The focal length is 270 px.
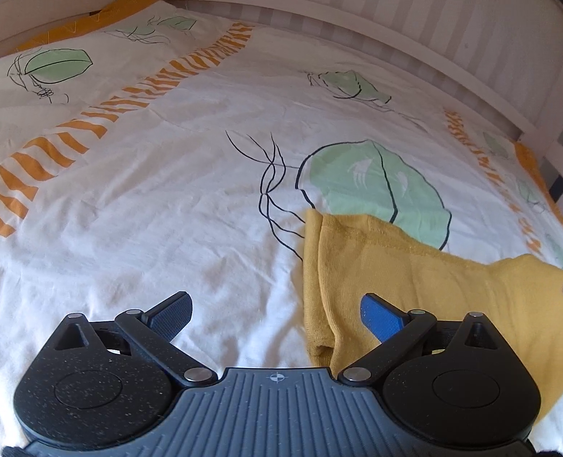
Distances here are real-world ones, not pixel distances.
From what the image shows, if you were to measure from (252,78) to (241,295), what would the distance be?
0.519m

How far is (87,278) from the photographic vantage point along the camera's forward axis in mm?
164

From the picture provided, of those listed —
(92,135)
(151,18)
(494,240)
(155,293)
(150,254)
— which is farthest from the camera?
(151,18)

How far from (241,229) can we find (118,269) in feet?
0.373

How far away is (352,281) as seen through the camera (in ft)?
0.745

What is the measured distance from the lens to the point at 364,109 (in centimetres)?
56.9

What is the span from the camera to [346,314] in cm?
20.3

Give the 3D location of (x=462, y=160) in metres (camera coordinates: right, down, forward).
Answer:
(0.440, -0.167, 0.531)

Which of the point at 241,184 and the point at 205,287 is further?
the point at 241,184

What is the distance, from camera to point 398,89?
80.6cm

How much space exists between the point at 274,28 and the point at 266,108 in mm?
599

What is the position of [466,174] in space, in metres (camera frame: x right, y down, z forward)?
(0.408, -0.120, 0.483)

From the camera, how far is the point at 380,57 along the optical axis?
85.3cm

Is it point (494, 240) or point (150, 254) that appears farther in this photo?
point (494, 240)

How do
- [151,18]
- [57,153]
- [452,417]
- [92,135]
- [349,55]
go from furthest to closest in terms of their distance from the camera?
[349,55], [151,18], [92,135], [57,153], [452,417]

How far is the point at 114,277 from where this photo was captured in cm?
17.3

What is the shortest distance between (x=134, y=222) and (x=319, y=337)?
0.601 ft

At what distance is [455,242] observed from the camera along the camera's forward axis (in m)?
0.312

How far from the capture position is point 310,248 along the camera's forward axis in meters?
0.244

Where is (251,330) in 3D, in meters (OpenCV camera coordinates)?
(-0.021, 0.072, 0.179)

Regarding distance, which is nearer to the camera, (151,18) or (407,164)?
(407,164)

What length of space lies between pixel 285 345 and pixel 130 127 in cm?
31.8

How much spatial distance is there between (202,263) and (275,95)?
16.37 inches
